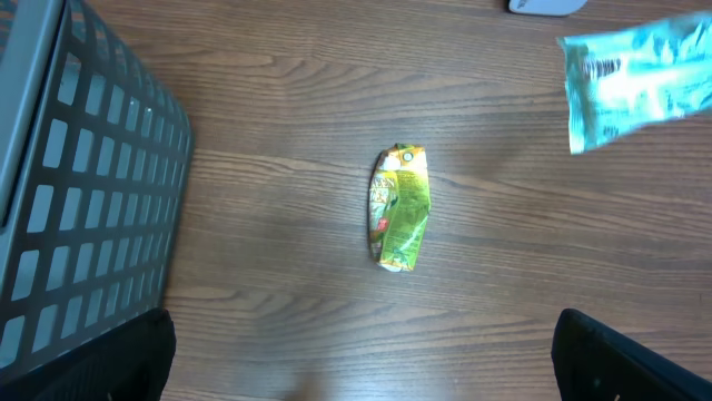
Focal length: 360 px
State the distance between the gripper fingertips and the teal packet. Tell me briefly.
Around 25.1 centimetres, I'd say.
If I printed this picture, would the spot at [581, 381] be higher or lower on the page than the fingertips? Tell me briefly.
In the picture, the spot at [581, 381] appears lower than the fingertips.
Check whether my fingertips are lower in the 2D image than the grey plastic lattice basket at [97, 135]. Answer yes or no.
Yes.
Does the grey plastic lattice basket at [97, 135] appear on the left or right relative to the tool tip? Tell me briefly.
Left, that's it.
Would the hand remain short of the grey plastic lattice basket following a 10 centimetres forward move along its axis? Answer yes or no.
Yes
